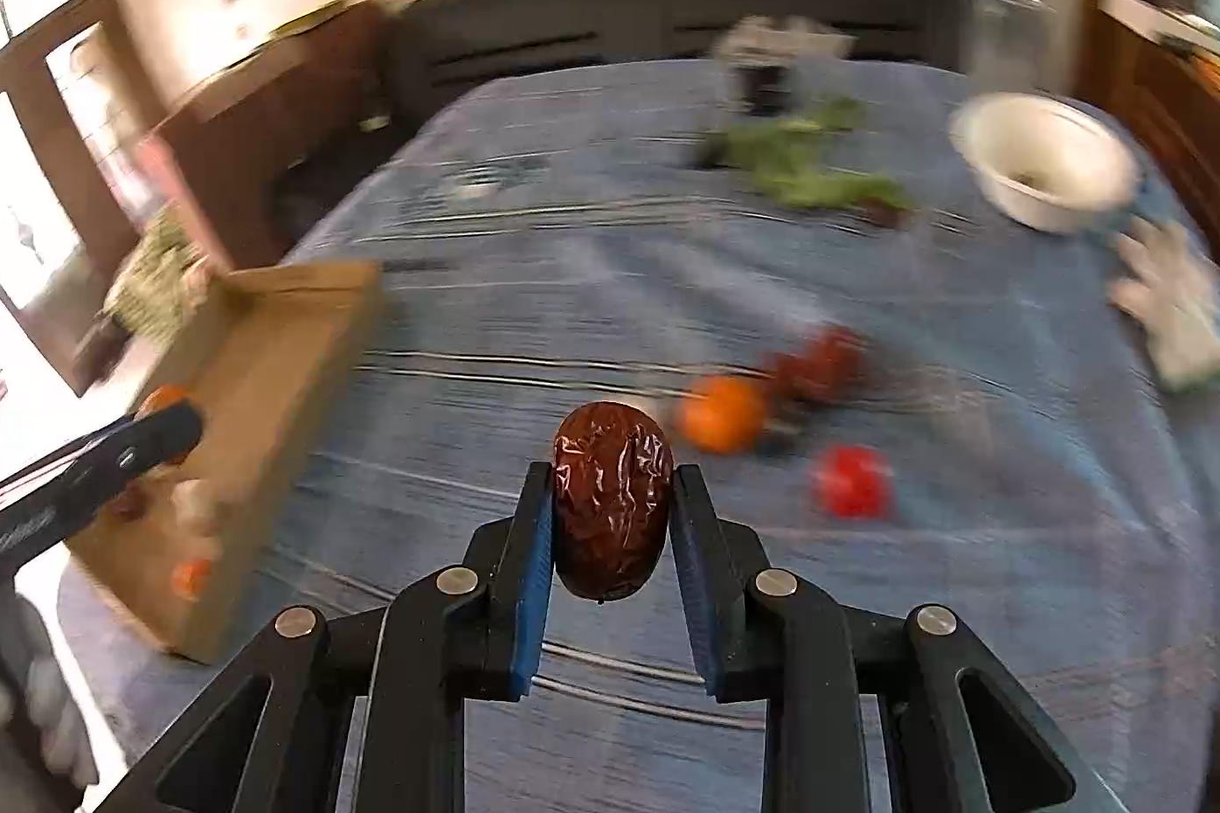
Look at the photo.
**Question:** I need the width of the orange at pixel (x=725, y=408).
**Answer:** It measures about 4.1cm.

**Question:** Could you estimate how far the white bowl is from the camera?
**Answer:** Close to 32.3cm.

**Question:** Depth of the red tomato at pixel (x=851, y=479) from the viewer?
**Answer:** It's 20.4cm away.

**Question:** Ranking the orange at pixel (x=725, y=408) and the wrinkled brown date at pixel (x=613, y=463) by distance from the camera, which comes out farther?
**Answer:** The orange is the more distant one.

